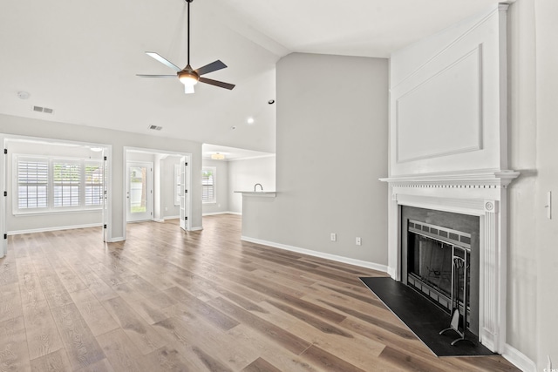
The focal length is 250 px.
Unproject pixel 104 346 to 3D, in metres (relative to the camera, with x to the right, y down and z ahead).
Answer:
(-1.34, 1.23, 1.89)

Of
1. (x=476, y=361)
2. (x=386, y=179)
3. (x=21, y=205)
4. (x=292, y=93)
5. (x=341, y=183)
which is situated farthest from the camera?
(x=21, y=205)

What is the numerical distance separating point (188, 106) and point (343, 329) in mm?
5205

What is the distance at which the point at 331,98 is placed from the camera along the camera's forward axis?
405 cm

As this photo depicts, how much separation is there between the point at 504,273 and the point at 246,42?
14.6 ft

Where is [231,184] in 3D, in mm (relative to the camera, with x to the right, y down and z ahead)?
(-2187, -80, 11336)

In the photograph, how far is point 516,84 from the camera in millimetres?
1781

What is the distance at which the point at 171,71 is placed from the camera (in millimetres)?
4273

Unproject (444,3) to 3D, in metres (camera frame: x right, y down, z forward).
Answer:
(1.37, -1.52, 2.04)

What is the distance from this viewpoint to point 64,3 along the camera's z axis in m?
2.92

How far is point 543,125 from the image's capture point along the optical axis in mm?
1521

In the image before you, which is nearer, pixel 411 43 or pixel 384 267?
pixel 411 43

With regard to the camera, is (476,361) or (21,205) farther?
(21,205)

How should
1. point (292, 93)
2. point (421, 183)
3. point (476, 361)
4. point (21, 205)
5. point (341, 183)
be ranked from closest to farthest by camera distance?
point (476, 361), point (421, 183), point (341, 183), point (292, 93), point (21, 205)

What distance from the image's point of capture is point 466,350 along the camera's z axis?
1.85m

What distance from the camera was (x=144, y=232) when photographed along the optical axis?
21.7ft

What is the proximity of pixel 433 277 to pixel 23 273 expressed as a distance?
5375mm

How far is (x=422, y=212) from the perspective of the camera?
109 inches

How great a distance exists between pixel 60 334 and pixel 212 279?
153cm

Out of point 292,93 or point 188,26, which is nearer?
point 188,26

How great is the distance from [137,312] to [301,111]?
149 inches

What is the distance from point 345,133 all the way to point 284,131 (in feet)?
4.35

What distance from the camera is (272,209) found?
495 centimetres
